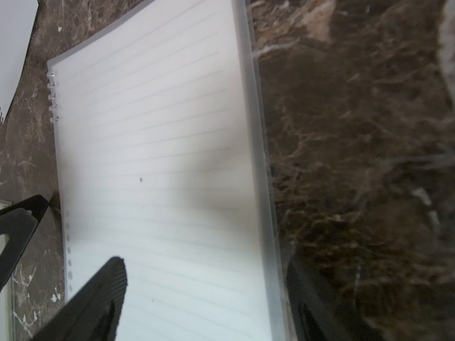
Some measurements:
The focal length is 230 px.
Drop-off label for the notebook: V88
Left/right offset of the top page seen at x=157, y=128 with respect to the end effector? left by 3.2 centimeters
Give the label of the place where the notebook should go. The notebook should go to V88.
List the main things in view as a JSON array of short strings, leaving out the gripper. ["spiral notebook", "brown marbled surface", "black-edged object at the left", "white object in the top left corner"]
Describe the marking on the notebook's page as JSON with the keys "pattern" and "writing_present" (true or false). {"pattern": "parallel ruled lines", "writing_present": false}
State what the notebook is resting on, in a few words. A dark brown marbled surface.
